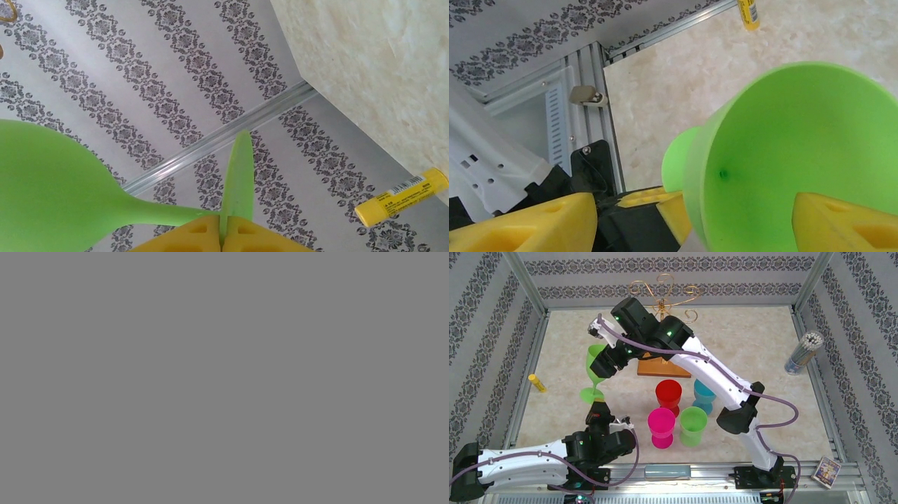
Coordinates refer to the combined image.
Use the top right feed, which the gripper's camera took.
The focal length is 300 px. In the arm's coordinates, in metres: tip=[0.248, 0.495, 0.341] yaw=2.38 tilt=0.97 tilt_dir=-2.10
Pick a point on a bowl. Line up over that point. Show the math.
Bowl: at (815, 153)
Going straight down, the gripper lands at: (775, 239)
Error right in the picture ≈ 0.042 m
Error up in the picture ≈ 0.028 m
Picture right, in the arm's axes = (cos(yaw), sin(yaw)) = (cos(2.38), sin(2.38)) = (-0.724, 0.690)
Picture up, in the arm's axes = (-sin(yaw), cos(yaw)) = (-0.690, -0.724)
Move = error right * picture right + error up * picture up = 0.042 * (-0.724, 0.690) + 0.028 * (-0.690, -0.724) = (-0.050, 0.009) m
New position = tip + move = (0.248, 0.495) + (-0.050, 0.009) = (0.198, 0.504) m
Distance to move = sqrt((-0.050)^2 + 0.009^2) = 0.051 m
Lined up before moving (within 0.02 m)? 0.051 >= 0.02, so no
